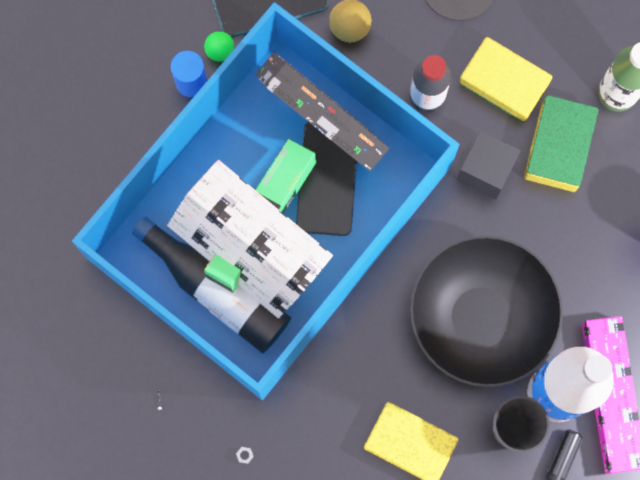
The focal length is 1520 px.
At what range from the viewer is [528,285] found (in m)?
1.978

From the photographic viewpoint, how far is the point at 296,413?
6.458ft

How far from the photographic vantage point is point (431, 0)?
81.51 inches

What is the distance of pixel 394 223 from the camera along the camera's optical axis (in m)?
1.894

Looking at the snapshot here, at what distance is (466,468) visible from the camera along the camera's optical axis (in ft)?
6.415

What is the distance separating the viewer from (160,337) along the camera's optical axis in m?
1.987

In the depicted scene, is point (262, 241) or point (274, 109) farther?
point (274, 109)

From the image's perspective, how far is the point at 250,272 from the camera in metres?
1.894

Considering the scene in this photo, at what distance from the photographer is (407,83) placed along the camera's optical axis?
2.052m

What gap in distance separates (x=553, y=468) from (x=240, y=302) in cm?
45.1

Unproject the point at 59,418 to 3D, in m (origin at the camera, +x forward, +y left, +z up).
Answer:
(1.967, 0.337, -0.231)

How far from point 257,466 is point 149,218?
1.170 feet

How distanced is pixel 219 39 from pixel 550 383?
64.0cm

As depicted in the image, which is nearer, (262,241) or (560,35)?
(262,241)

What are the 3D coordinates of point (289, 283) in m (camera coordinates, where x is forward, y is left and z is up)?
(1.858, 0.037, -0.053)

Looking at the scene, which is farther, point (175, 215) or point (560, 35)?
point (560, 35)

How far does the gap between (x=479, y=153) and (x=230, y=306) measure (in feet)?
1.243
